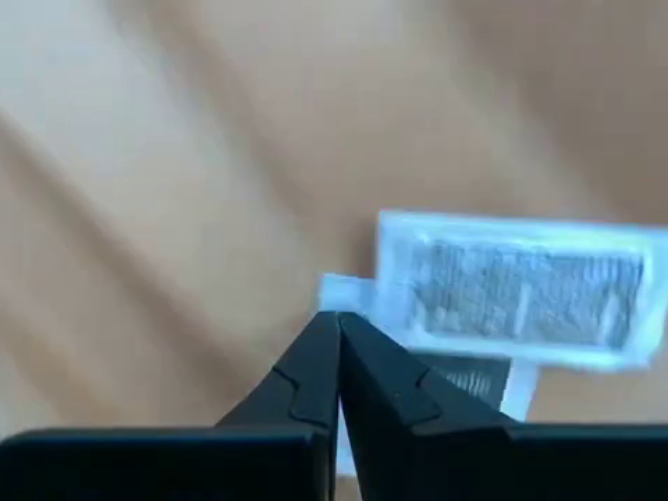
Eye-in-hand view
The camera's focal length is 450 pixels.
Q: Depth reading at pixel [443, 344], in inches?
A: 4.6 inches, roughly.
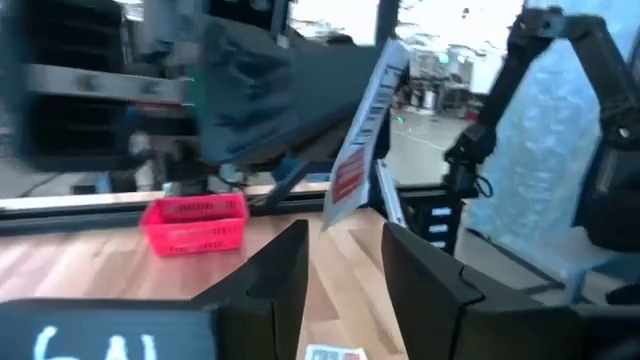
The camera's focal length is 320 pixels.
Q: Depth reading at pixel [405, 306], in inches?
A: 3.4 inches, roughly.
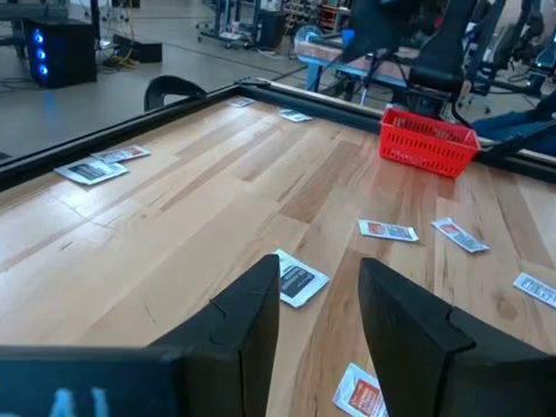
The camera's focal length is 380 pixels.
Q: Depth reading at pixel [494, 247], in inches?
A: 16.6 inches, roughly.
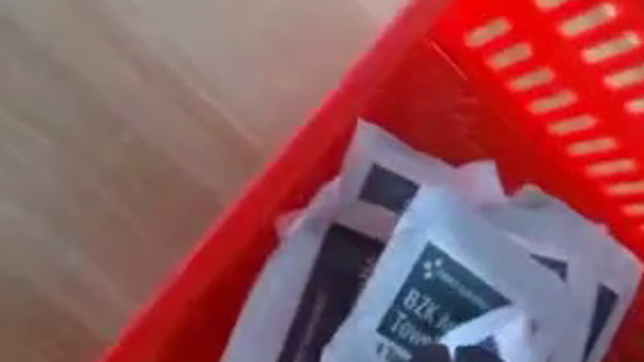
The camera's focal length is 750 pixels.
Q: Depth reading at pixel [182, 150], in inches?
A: 6.8 inches, roughly.
